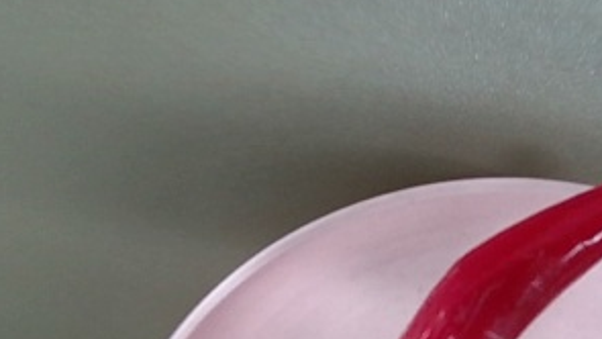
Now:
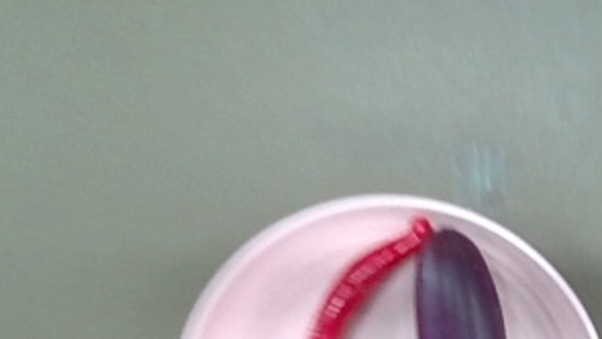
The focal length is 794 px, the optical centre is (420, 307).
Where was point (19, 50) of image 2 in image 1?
out of view
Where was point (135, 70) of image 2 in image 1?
out of view
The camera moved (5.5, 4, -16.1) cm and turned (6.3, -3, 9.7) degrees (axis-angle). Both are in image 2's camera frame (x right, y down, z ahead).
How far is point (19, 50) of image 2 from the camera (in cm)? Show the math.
Match in image 1: out of view, so can't triangulate
Depth by eye ≈ 36.1 cm
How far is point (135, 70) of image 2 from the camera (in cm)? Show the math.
Match in image 1: out of view, so can't triangulate
Depth by eye ≈ 35.9 cm
